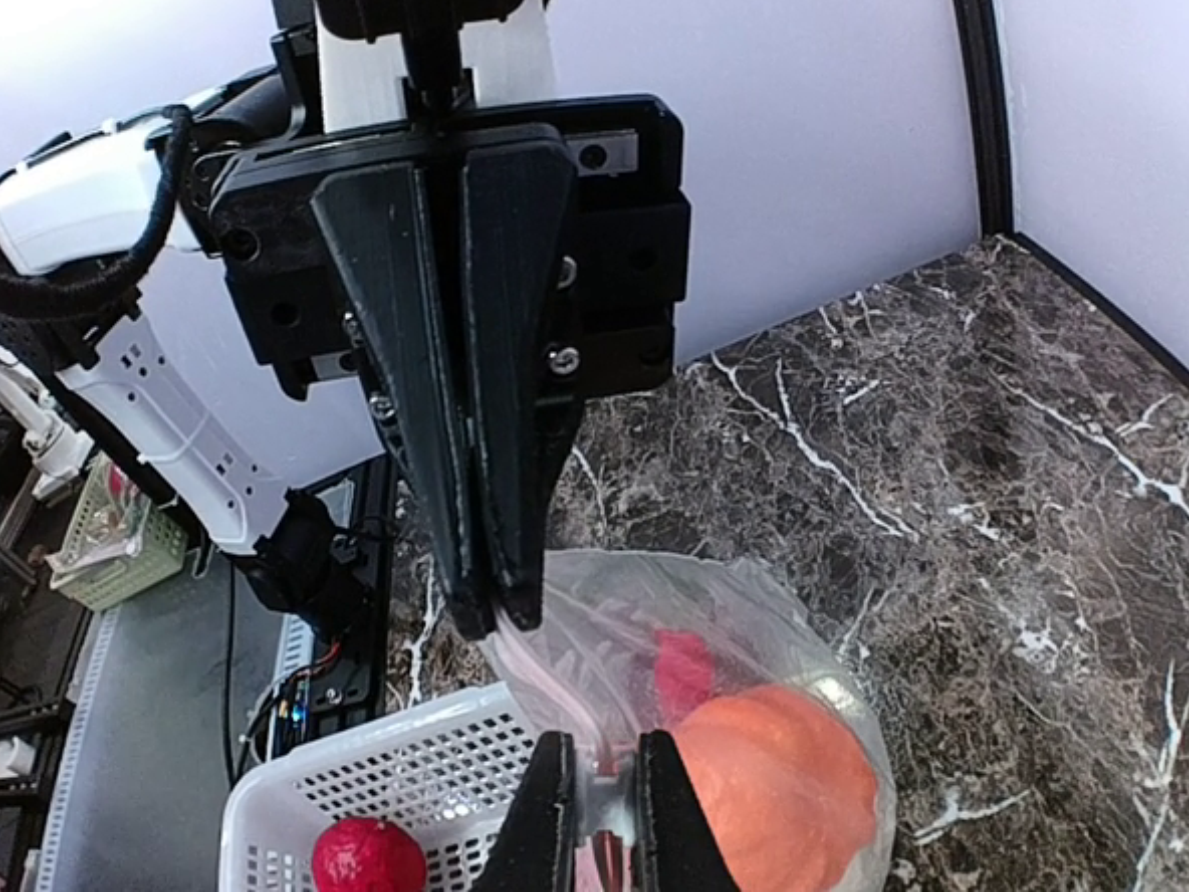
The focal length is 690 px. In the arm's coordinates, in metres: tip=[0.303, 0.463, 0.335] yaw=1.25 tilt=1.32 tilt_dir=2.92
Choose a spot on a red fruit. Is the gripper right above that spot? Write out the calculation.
Red fruit: at (362, 852)
Where the gripper would land: (606, 760)
Gap right in the picture ~ -0.244 m
Gap up in the picture ~ 0.042 m, ignoring height (the point only appears below the landing spot because of the viewpoint)
Picture right, in the arm's axes = (cos(yaw), sin(yaw)) = (cos(1.25), sin(1.25)) = (0.315, 0.949)
Picture up, in the arm's axes = (-sin(yaw), cos(yaw)) = (-0.949, 0.315)
Move = gap right * picture right + gap up * picture up = -0.244 * (0.315, 0.949) + 0.042 * (-0.949, 0.315) = (-0.117, -0.218) m
Goal = tip + move = (0.303, 0.463) + (-0.117, -0.218) = (0.186, 0.245) m
Length of the move = sqrt((-0.117)**2 + (-0.218)**2) = 0.247 m
Lined up (within 0.02 m)? 0.247 >= 0.02, so no
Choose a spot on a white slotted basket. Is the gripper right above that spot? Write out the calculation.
White slotted basket: at (436, 770)
Where the gripper would land: (606, 760)
Gap right in the picture ~ -0.203 m
Gap up in the picture ~ 0.100 m
Picture right, in the arm's axes = (cos(yaw), sin(yaw)) = (cos(1.25), sin(1.25)) = (0.315, 0.949)
Picture up, in the arm's axes = (-sin(yaw), cos(yaw)) = (-0.949, 0.315)
Move = gap right * picture right + gap up * picture up = -0.203 * (0.315, 0.949) + 0.100 * (-0.949, 0.315) = (-0.159, -0.161) m
Goal = tip + move = (0.303, 0.463) + (-0.159, -0.161) = (0.144, 0.302) m
Length of the move = sqrt((-0.159)**2 + (-0.161)**2) = 0.226 m
Lined up (within 0.02 m)? 0.226 >= 0.02, so no
